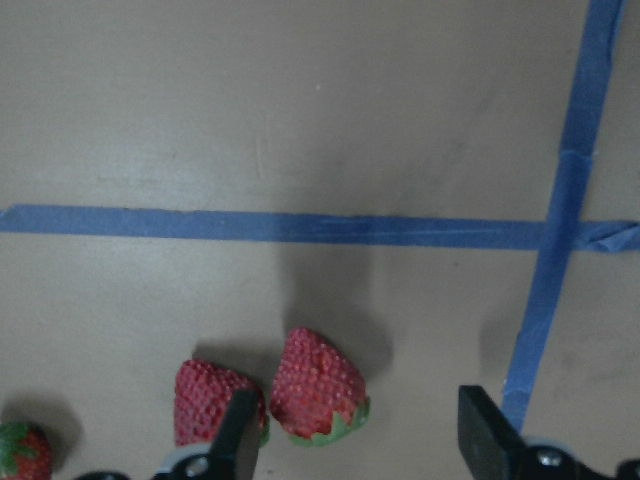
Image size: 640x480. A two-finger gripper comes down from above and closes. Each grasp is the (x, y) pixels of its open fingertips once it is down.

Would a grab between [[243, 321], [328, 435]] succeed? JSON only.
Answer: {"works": true}

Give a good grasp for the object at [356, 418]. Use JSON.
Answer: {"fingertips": [[265, 415], [375, 334]]}

